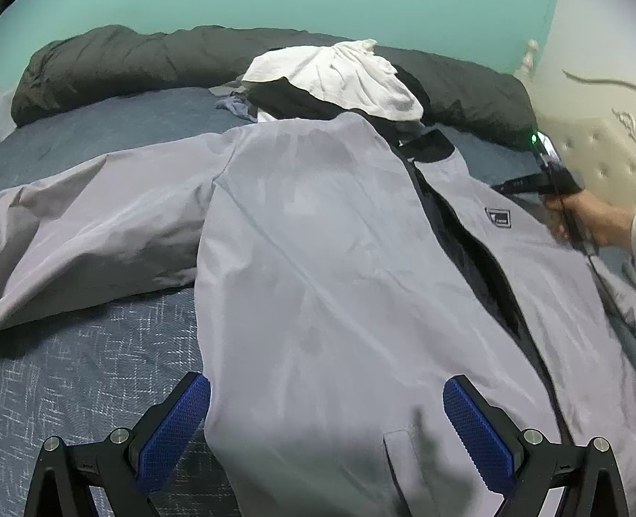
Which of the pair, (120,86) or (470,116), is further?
(470,116)

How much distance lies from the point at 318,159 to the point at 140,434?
0.25 metres

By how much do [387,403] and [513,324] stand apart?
141 mm

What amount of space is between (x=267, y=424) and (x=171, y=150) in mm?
199

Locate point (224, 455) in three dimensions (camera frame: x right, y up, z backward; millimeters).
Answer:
(-37, -75, -87)

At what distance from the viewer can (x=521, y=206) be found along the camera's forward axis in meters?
0.28

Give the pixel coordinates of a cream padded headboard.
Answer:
[626,127]

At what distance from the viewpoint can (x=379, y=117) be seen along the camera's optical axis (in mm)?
453

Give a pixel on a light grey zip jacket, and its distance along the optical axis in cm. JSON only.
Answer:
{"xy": [324, 262], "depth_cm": 18.1}

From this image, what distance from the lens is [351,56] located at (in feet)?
1.47

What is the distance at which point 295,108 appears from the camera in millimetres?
420

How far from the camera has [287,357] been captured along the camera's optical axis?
0.427 feet

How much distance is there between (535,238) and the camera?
0.839 ft

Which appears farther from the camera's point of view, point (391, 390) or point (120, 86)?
point (120, 86)

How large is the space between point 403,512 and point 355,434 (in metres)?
0.05

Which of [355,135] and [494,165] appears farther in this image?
[494,165]

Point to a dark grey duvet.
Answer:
(149, 57)

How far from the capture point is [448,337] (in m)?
0.17

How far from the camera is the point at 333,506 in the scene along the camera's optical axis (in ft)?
0.27

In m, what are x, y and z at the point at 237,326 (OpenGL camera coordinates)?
(-0.038, -0.032, -0.130)
